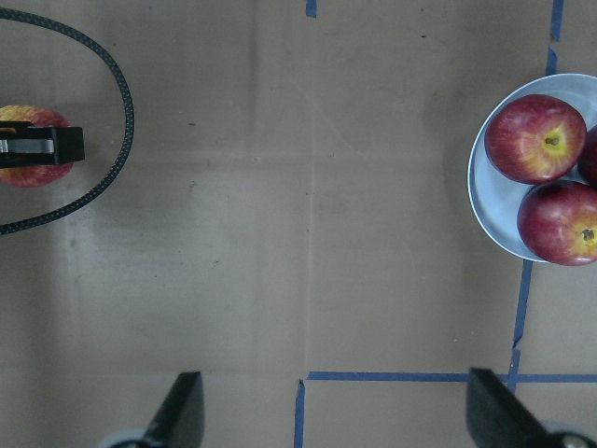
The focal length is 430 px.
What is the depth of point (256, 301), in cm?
46.2
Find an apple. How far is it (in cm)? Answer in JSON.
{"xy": [535, 137], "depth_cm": 36.3}
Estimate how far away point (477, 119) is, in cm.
42.9
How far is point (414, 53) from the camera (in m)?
0.416
